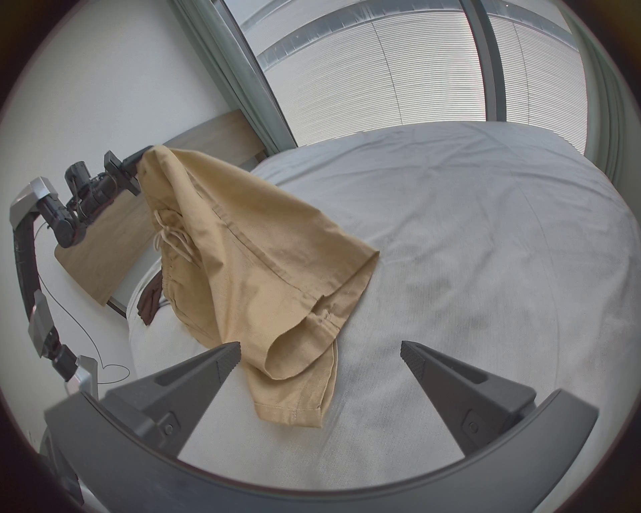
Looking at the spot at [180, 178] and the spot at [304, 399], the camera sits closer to the spot at [304, 399].
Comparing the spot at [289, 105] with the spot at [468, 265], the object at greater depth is the spot at [289, 105].
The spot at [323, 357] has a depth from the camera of 172 millimetres.
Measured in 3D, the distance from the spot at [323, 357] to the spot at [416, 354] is 124 millimetres.
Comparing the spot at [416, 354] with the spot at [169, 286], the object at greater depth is the spot at [169, 286].
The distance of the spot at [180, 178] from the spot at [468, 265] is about 401 millimetres.
